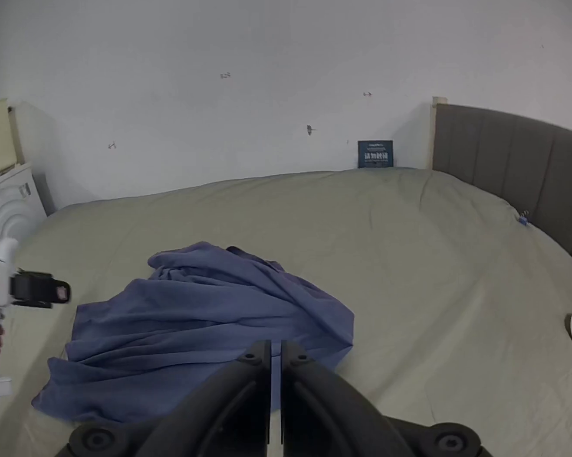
How far off is the surface at (x=288, y=228) from the surface at (x=388, y=65)? Report lengths in cm.
=> 91.2 centimetres
Less than 45 centimetres from the camera: is that where the surface at (x=288, y=228) is?
=> No
Please report the distance between the lens and the surface at (x=363, y=243). Report lengths in cm.
=> 51.0 centimetres
For this image, determine the depth of the surface at (x=388, y=65). Report lengths in cm.
=> 89.7 centimetres
Estimate depth: the surface at (x=130, y=147). Report lengths in cm.
=> 102.1 centimetres
